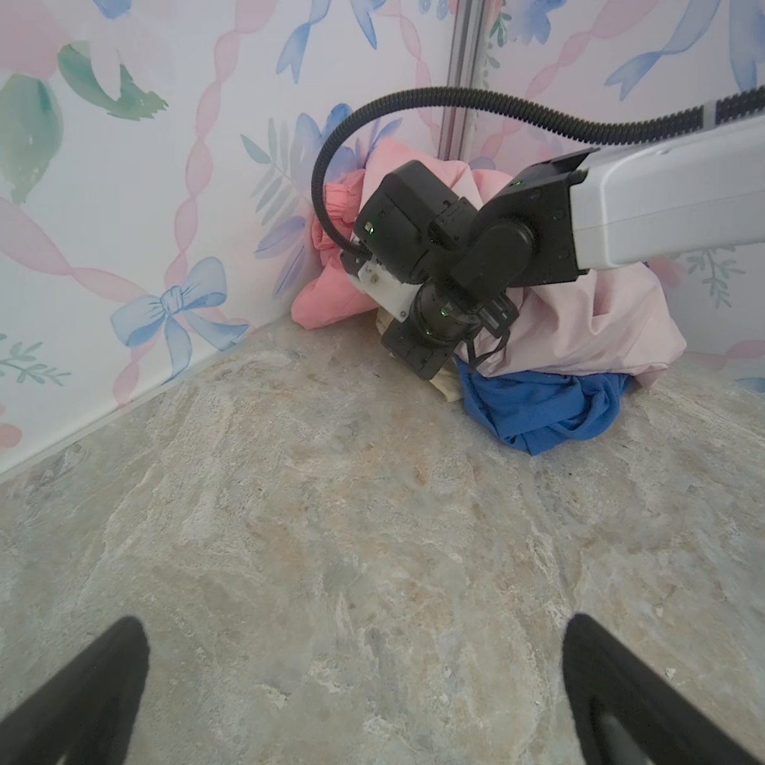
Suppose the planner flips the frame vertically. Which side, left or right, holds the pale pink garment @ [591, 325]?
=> Right
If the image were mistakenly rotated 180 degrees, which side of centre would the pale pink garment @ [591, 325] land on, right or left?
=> Left
